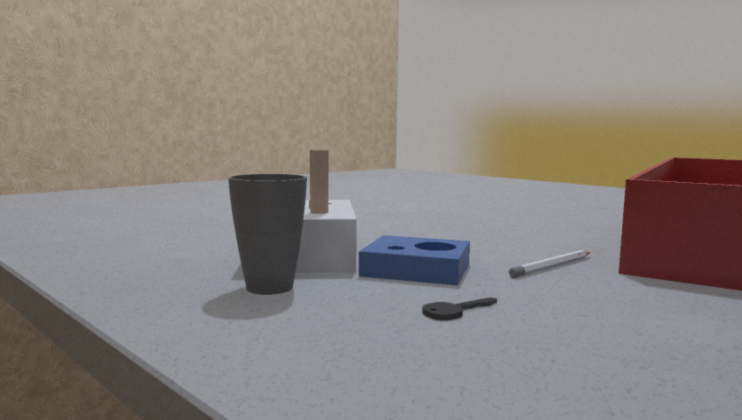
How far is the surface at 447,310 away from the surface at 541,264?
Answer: About 129 mm.
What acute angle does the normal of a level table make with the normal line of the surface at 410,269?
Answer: About 90°.
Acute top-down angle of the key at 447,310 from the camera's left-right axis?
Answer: About 31°.
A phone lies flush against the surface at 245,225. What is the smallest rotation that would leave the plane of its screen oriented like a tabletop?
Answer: About 83°.
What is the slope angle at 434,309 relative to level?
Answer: About 3°.
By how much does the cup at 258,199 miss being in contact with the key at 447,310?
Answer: About 88 mm.
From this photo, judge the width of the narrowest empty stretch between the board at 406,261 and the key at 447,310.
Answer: About 38 mm.
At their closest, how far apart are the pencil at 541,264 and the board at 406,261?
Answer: About 31 mm.
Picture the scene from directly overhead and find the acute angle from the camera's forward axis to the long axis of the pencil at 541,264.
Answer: About 49°.
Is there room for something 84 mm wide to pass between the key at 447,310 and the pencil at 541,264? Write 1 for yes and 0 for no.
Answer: 0
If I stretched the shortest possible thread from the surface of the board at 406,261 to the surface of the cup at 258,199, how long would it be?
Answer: About 46 mm.
